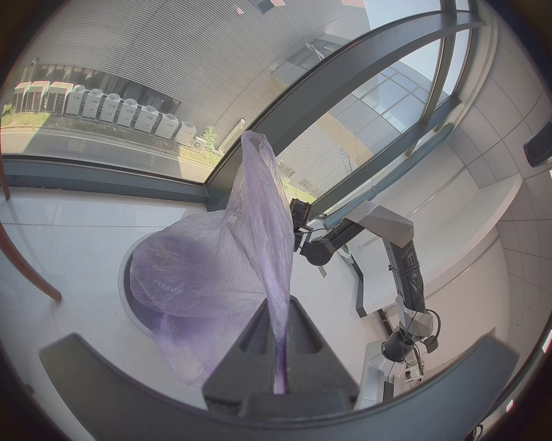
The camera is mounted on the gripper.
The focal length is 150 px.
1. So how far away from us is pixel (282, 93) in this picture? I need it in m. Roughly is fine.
approximately 0.48 m
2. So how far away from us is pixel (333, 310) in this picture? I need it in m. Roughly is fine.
approximately 1.10 m
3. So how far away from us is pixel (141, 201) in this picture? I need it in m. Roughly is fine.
approximately 0.45 m
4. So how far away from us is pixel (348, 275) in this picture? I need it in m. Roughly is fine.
approximately 2.03 m
